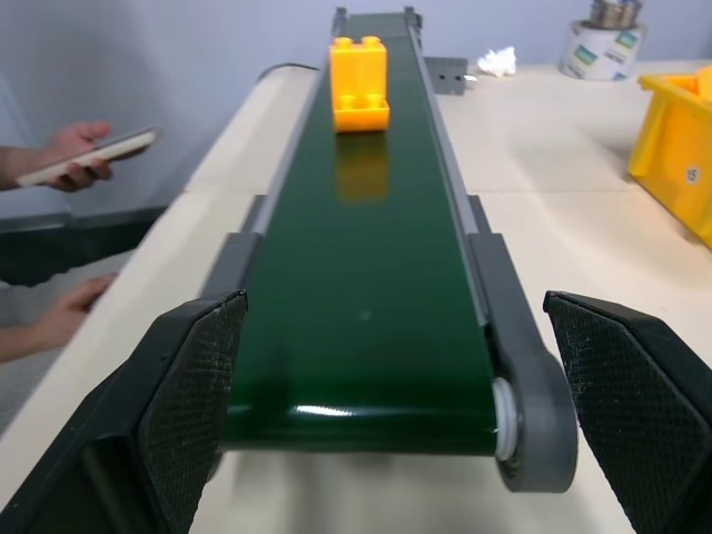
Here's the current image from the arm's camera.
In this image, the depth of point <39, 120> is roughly 91.1 cm.
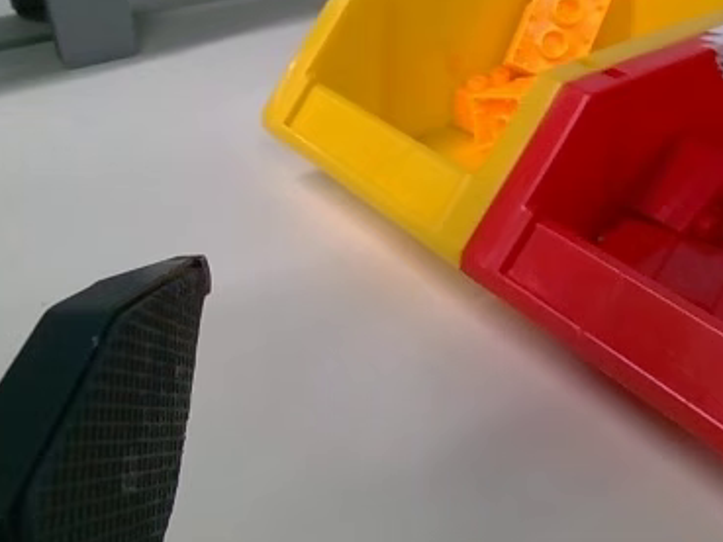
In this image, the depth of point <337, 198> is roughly 31.3 cm.
